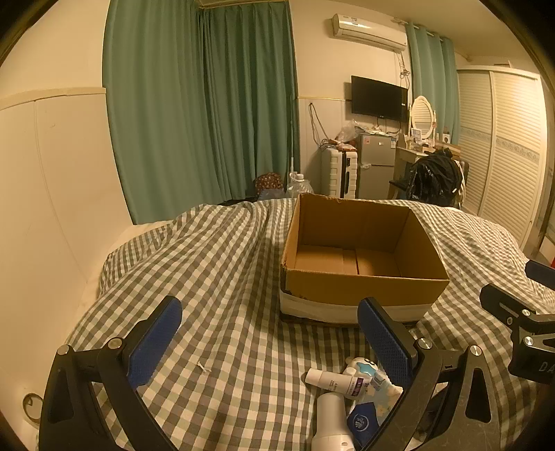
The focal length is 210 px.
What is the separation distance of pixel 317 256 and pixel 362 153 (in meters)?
1.69

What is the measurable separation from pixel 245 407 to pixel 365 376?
0.416ft

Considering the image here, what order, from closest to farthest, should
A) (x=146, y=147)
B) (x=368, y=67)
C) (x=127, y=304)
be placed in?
1. (x=127, y=304)
2. (x=146, y=147)
3. (x=368, y=67)

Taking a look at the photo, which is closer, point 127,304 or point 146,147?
point 127,304

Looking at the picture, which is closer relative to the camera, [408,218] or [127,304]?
[127,304]

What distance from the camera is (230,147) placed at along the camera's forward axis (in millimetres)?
2082

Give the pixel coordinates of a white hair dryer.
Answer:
(330,420)

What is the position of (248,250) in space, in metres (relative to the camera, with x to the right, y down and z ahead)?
(-0.035, 0.022, 0.360)

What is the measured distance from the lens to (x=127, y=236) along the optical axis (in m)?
0.62

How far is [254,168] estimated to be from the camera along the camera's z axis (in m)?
2.25

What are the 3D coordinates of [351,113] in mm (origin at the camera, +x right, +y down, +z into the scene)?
(850, -1275, 1818)

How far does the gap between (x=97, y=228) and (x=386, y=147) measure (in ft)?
6.92

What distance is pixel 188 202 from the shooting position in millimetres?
1286

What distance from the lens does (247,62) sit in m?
1.64

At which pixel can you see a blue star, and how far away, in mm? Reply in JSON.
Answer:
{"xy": [363, 368], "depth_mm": 187}

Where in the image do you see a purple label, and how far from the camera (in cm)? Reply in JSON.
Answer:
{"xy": [335, 380], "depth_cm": 18.4}

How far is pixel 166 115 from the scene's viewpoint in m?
0.92

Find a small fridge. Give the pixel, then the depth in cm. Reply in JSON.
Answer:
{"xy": [376, 167], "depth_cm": 171.2}

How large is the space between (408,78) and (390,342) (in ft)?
8.98

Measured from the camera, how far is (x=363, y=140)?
5.305ft

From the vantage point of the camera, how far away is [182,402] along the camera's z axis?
128mm

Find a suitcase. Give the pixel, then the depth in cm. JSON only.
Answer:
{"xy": [338, 173], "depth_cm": 185.4}

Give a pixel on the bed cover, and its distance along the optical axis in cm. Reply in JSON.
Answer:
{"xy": [215, 264], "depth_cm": 29.4}
